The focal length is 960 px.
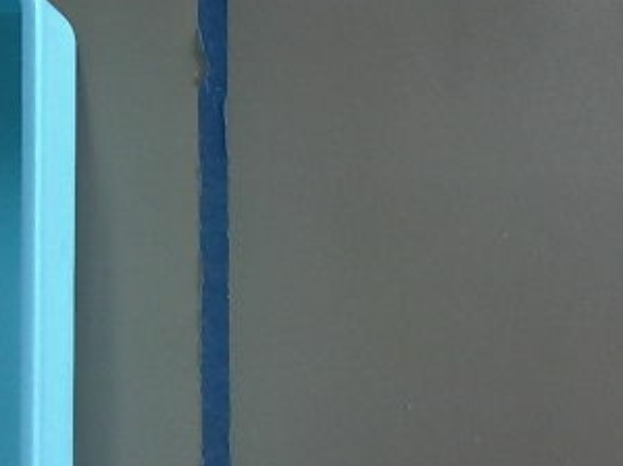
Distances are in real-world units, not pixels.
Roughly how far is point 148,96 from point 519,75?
128 millimetres

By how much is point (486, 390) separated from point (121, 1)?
18.5 centimetres

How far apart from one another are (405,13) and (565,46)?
0.057 meters

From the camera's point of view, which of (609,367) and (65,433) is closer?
(65,433)

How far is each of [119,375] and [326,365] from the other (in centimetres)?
7.2

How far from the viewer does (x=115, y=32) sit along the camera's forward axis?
319 mm

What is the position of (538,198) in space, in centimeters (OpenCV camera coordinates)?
(7.9, -1.2, 33.8)

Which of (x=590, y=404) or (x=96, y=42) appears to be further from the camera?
(x=590, y=404)

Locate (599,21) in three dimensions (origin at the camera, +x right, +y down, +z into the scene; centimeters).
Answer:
(9.9, -7.3, 32.9)

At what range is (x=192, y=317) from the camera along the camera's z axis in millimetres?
338

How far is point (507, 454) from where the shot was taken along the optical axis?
0.354 metres

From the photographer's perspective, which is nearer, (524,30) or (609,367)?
(524,30)

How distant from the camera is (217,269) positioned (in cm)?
33.6

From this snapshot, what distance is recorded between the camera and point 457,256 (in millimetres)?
340

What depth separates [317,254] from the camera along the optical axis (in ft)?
1.106

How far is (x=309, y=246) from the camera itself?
336 millimetres

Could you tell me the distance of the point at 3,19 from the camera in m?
0.313

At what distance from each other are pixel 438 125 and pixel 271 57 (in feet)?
0.204

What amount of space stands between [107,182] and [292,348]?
8.7 centimetres

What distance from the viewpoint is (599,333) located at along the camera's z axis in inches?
13.70

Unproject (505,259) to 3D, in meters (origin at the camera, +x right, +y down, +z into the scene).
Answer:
(0.067, 0.009, 0.341)
